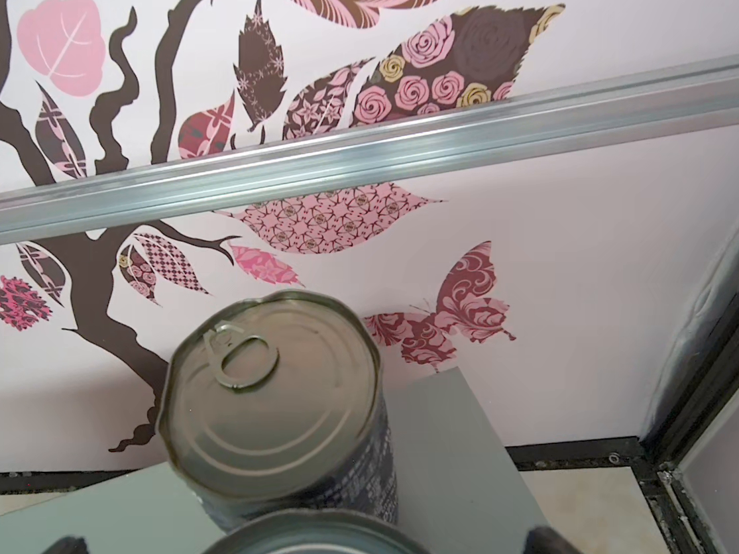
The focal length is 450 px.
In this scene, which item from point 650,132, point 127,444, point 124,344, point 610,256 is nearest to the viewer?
point 650,132

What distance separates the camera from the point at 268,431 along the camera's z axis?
127 millimetres

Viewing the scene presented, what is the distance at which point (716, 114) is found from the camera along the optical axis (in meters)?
0.33

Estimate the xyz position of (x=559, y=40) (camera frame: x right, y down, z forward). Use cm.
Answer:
(11.7, -14.1, 31.6)

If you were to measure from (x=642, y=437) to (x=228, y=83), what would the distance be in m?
0.63

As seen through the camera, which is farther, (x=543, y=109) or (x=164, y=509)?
(x=543, y=109)

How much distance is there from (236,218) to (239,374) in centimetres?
27.0

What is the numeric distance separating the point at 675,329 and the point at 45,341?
2.290 feet

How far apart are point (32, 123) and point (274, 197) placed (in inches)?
7.63

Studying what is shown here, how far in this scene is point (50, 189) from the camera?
32.6 centimetres

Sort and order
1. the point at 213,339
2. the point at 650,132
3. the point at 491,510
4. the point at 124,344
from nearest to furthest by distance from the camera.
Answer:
the point at 213,339
the point at 491,510
the point at 650,132
the point at 124,344

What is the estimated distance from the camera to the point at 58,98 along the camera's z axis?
0.986 ft

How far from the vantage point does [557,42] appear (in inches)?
12.44

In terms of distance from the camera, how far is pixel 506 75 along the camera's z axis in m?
0.33

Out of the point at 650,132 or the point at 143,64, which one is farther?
the point at 650,132

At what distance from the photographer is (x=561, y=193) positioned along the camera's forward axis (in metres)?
0.40

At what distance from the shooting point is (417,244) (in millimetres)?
427

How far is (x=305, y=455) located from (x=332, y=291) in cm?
33.9

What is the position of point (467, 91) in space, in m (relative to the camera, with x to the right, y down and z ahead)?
(0.064, -0.120, 0.332)

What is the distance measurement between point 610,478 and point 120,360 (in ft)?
1.98

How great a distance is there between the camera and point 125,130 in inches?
12.69

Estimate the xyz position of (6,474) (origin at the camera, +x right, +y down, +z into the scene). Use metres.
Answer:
(-0.574, 0.292, 0.615)
